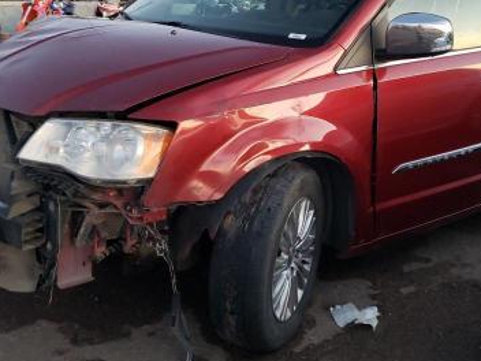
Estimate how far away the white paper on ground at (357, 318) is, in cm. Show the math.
Endpoints: (329, 312), (380, 315)
Physical size ≈ 23.3 cm
Apparent size = √((380 − 329)² + (315 − 312)²) = 51 px
Focal length ≈ 710 px
Distance from the camera = focal length × physical size / apparent size = 710 × 23.3 / 51 = 324.4 cm
